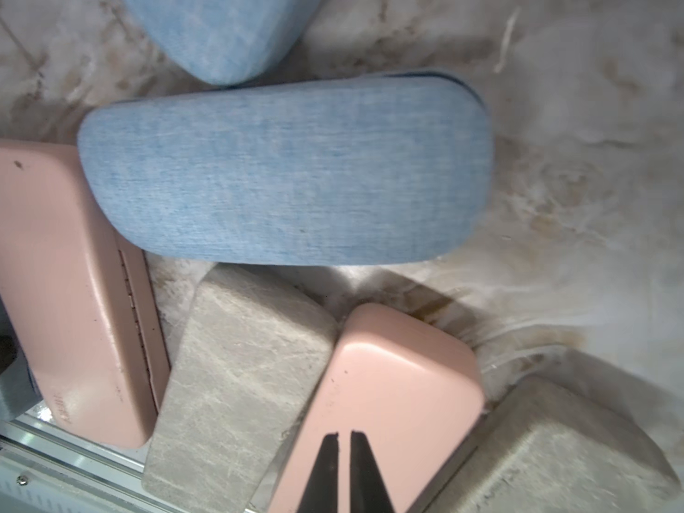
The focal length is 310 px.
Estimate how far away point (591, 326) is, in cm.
14.1
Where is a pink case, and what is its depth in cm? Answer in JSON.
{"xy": [70, 273], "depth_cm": 14.5}
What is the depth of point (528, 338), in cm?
14.9
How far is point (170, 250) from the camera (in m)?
0.135
